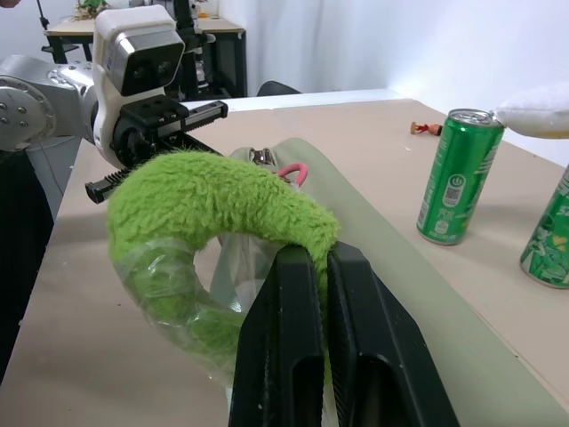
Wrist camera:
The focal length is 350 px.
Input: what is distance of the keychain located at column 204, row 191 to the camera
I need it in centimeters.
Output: 8.9 cm.
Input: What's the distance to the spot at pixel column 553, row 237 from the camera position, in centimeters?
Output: 32.1 cm.
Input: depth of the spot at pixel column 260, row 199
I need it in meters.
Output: 0.090 m.
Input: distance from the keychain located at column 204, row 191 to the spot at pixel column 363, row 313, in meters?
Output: 0.049 m.
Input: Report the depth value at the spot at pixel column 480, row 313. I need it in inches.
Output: 12.2 in.
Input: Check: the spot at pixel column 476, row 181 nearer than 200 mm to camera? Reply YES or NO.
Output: NO.
